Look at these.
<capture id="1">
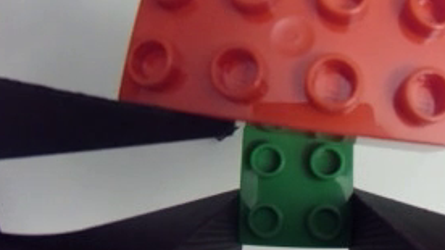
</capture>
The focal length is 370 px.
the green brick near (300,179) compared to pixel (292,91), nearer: pixel (292,91)
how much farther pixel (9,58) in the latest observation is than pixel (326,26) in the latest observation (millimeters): 283
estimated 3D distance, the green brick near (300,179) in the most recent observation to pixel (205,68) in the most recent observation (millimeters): 47
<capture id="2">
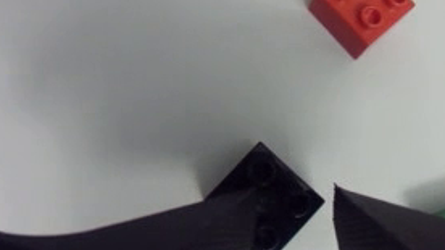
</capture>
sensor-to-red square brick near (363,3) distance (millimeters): 132
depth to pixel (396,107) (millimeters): 144
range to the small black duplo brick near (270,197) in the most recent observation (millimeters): 125
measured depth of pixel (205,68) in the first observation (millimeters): 64
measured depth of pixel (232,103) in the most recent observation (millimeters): 148
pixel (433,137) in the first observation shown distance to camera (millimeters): 52
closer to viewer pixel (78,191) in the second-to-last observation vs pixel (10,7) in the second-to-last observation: pixel (78,191) in the second-to-last observation
